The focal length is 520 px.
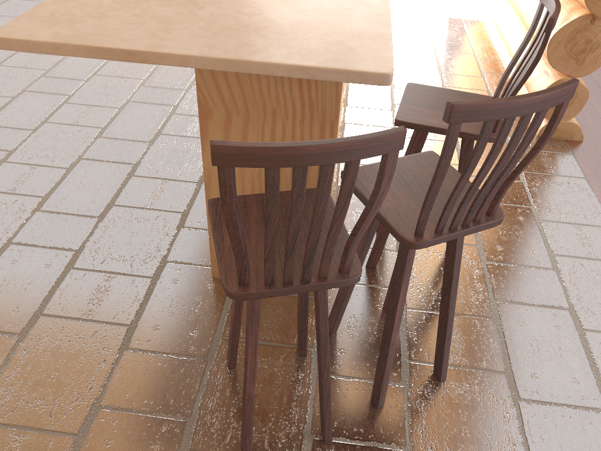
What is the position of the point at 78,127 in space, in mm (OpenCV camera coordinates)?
(-1533, -676, 3600)

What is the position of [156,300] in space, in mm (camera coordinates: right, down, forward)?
(-670, 351, 2422)

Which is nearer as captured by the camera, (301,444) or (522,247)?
(301,444)

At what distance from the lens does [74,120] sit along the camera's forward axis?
3679 millimetres

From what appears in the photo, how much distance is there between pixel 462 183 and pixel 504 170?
5.7 inches

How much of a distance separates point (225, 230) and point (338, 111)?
69 centimetres

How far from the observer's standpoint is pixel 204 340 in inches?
89.0

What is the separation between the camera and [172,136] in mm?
3570

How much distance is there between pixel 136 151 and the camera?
340 centimetres

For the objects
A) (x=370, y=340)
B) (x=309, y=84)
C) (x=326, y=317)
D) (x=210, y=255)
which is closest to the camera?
(x=326, y=317)

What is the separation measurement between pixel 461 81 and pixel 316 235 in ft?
12.4

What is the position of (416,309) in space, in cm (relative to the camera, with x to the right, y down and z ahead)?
(55, 40, 246)

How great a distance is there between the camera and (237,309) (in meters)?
1.85

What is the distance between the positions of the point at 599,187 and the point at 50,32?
3229mm

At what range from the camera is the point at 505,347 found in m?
2.31

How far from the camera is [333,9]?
6.13 feet

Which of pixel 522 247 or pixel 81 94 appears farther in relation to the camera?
pixel 81 94

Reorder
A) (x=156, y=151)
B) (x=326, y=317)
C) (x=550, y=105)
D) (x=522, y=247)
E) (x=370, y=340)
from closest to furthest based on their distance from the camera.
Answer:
(x=550, y=105) → (x=326, y=317) → (x=370, y=340) → (x=522, y=247) → (x=156, y=151)

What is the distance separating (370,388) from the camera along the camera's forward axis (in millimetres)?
2117

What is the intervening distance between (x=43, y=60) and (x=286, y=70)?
12.4ft

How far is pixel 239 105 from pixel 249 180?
0.34m

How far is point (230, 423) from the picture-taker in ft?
6.46

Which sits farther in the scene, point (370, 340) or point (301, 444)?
point (370, 340)
